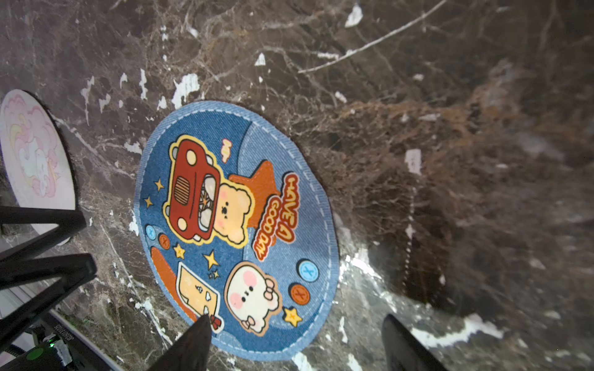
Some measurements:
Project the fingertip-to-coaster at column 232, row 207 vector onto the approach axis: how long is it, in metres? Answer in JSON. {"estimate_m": 0.061}
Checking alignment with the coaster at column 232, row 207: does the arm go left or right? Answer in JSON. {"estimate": "left"}
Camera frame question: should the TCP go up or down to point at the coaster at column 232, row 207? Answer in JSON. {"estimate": "up"}
